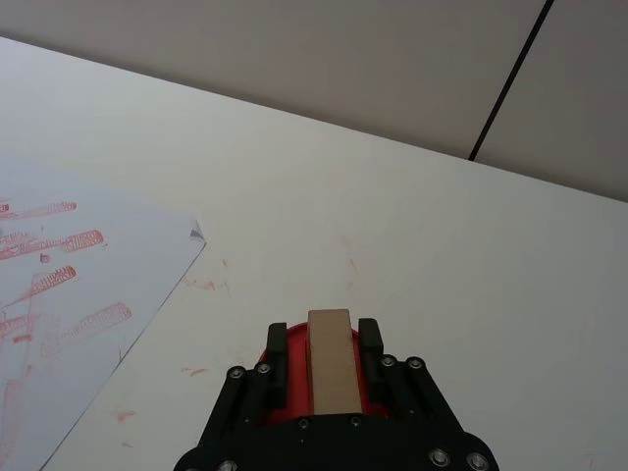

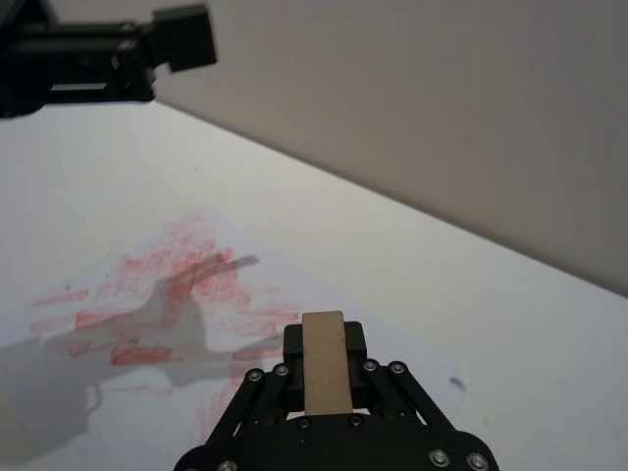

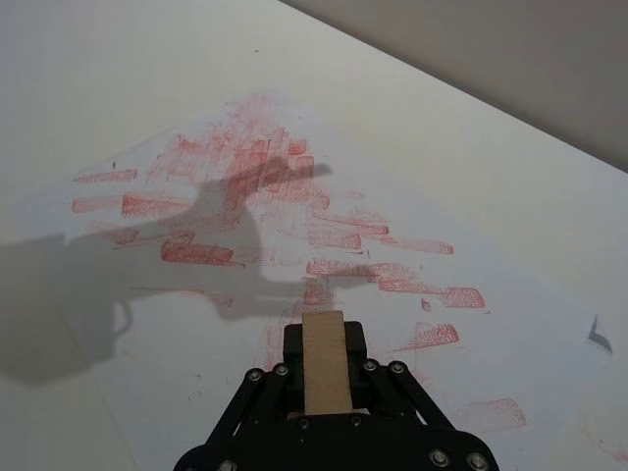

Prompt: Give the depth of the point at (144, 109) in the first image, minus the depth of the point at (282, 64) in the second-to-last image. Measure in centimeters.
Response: -13.1 cm

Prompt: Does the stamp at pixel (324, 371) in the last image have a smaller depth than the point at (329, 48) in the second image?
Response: Yes

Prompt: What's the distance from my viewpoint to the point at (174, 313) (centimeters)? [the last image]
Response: Around 21.9 cm

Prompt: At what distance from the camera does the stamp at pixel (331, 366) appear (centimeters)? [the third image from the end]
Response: Around 14.8 cm

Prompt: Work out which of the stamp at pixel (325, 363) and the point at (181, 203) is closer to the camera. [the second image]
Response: The stamp at pixel (325, 363)

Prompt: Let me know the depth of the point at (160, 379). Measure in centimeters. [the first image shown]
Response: Around 18.5 cm

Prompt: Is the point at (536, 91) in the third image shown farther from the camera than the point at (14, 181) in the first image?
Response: Yes

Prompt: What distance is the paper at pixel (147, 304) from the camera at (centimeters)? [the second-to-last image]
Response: Around 31.8 cm

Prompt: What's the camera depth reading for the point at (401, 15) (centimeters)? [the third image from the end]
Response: Around 26.2 cm

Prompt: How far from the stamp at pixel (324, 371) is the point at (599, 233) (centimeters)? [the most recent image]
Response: Around 18.5 cm

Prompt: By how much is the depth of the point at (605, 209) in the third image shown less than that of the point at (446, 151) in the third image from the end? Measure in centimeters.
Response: 8.5 cm

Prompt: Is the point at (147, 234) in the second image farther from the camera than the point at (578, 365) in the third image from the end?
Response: Yes

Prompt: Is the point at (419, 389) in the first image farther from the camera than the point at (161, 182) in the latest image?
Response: No

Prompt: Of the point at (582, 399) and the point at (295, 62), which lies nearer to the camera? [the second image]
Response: The point at (582, 399)

